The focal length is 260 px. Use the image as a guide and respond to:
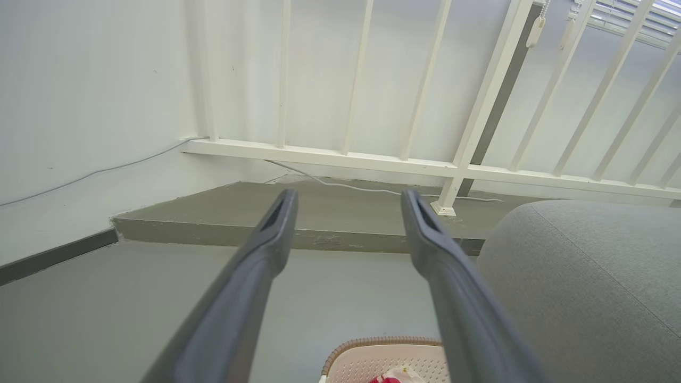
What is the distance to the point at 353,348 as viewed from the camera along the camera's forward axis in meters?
0.420

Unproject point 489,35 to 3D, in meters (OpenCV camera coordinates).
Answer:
(0.525, -0.522, 0.894)

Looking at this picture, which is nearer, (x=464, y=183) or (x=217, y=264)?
(x=217, y=264)

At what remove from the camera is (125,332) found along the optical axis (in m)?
0.510

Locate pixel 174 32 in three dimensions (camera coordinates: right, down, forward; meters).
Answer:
(-0.397, -0.366, 0.610)

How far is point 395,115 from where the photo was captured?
1.015 meters

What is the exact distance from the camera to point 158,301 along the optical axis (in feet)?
1.910

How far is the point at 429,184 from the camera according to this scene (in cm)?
108.9

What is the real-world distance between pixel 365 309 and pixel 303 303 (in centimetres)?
15.3

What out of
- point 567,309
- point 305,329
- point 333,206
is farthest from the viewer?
point 333,206

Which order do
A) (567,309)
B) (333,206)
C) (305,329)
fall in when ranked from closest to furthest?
1. (567,309)
2. (305,329)
3. (333,206)

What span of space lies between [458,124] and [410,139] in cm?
37.6

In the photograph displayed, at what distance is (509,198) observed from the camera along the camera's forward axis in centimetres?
114.1

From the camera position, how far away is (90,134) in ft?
1.851

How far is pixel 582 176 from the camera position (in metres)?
1.002

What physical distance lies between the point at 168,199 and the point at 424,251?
34.85 inches

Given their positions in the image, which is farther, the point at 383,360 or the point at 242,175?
the point at 242,175

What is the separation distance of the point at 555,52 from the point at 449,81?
14.45 inches

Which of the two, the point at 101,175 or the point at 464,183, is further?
the point at 464,183

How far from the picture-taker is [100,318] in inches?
20.69

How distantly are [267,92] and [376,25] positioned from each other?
42.4 centimetres

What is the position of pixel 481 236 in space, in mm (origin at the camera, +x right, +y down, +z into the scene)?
(466, 175, 851)

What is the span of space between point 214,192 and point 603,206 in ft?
3.438
